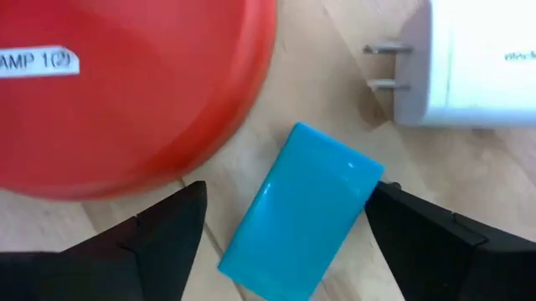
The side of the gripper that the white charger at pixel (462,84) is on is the right.
